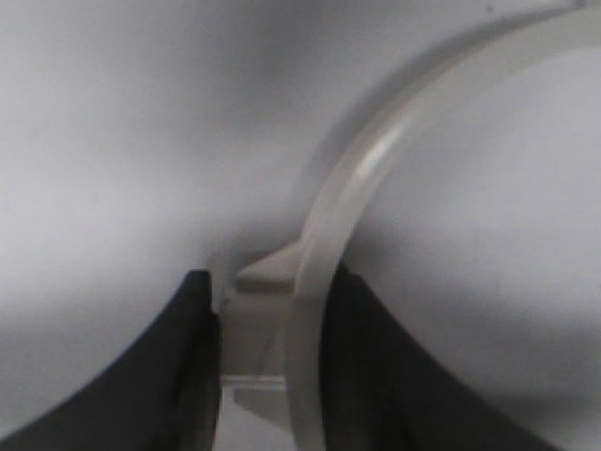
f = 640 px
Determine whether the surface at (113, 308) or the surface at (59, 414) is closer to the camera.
surface at (59, 414)

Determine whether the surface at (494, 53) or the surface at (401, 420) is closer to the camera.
surface at (401, 420)

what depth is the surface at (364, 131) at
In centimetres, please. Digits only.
12.6

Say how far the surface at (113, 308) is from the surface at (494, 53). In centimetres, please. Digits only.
8.8

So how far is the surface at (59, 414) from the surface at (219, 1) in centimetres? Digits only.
7.8

